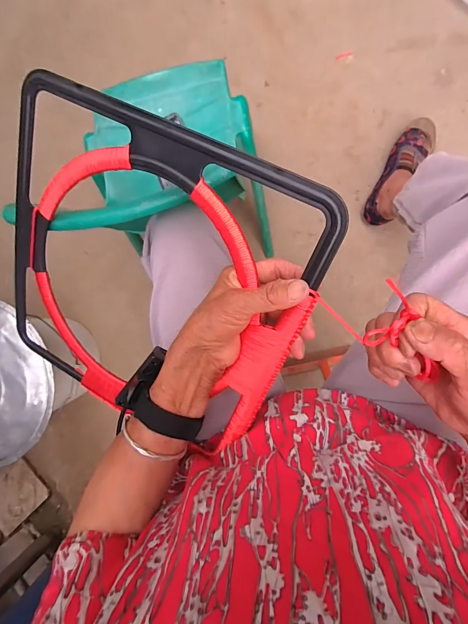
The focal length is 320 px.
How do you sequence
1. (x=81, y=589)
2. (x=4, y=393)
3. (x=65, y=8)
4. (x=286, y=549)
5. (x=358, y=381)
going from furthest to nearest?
(x=65, y=8), (x=358, y=381), (x=4, y=393), (x=81, y=589), (x=286, y=549)

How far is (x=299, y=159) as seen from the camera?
2.560 feet

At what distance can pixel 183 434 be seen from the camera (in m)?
0.300

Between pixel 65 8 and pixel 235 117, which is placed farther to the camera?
pixel 65 8

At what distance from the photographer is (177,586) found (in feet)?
0.665

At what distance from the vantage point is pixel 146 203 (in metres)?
0.331

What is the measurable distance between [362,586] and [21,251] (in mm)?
436

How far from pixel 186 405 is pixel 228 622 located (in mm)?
154

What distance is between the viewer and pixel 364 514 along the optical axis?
21.6 centimetres

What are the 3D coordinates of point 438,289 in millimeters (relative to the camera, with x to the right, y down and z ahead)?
(236, -26, 376)

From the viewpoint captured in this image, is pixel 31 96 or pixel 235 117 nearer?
pixel 31 96

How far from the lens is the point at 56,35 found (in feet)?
3.012

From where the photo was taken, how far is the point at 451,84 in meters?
0.735

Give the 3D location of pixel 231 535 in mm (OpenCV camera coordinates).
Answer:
(-2, 152, 221)

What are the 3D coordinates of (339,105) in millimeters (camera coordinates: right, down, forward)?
(253, -495, 777)

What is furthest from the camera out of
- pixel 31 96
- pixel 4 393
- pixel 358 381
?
pixel 358 381

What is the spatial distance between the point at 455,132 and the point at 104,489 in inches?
37.73

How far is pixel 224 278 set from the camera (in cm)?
29.3

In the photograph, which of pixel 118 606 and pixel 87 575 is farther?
pixel 87 575

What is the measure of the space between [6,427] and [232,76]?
0.937 m

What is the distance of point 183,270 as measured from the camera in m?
0.380

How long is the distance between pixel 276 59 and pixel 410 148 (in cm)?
39.0

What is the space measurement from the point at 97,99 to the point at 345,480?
38.1 cm
